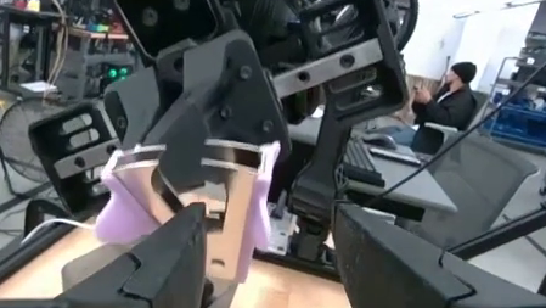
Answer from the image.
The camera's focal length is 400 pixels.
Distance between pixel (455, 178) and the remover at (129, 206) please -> roughly 147.4 centimeters
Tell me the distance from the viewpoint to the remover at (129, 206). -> roughly 10.5 centimeters
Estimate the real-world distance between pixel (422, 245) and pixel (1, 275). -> roughly 51.9 centimeters
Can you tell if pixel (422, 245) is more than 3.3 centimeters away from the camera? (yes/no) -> yes
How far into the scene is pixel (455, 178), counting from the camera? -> roughly 142.1 centimeters
